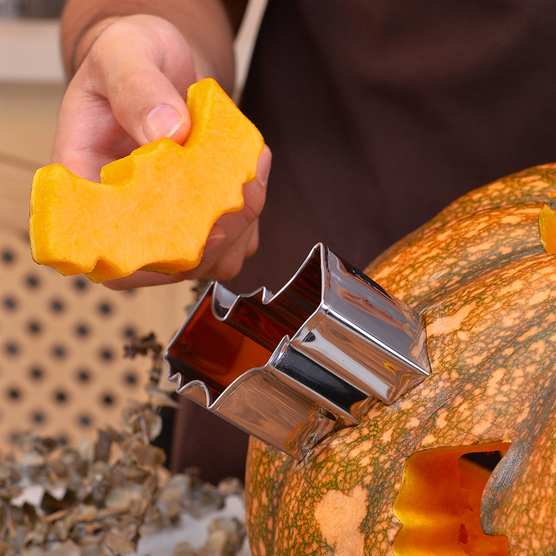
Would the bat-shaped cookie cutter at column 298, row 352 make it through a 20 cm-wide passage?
Yes

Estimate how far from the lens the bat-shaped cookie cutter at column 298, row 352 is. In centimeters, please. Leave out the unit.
34.0

